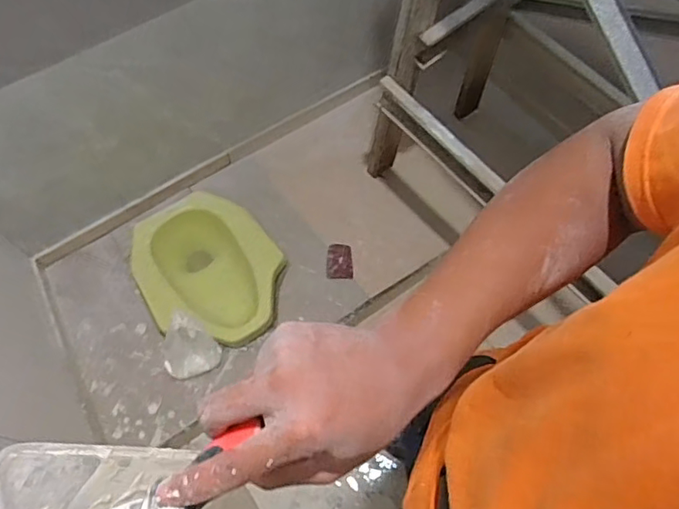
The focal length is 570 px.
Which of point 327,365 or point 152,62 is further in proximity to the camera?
point 152,62

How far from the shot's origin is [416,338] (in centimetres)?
34.6

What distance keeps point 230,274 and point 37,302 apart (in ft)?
1.543

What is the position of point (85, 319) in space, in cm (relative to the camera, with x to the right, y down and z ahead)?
(-64.5, 16.5, 143.6)

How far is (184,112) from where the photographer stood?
1.420 meters

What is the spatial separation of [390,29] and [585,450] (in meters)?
1.513

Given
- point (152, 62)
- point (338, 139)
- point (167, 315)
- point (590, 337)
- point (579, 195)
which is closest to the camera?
point (590, 337)

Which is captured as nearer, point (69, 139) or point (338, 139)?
point (69, 139)

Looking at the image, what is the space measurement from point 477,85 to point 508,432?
4.794 feet

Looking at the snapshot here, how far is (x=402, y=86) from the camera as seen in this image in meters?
1.256

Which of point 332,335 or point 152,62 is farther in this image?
point 152,62

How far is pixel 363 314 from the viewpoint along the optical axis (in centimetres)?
145.0

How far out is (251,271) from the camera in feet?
4.814

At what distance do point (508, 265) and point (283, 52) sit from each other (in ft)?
4.091

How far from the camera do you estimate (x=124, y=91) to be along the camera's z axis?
4.208 ft

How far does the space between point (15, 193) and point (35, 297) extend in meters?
0.265

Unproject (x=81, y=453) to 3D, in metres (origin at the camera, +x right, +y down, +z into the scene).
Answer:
(-0.154, 0.118, 0.337)

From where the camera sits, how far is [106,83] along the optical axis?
124.1 cm

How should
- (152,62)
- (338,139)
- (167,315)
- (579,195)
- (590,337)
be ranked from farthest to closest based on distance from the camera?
(338,139), (167,315), (152,62), (579,195), (590,337)

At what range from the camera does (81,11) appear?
118.3cm

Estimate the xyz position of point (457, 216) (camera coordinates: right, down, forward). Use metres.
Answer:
(0.342, -0.110, 1.636)

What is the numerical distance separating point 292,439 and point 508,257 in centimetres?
18.8

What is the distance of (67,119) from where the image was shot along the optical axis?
1.259 metres
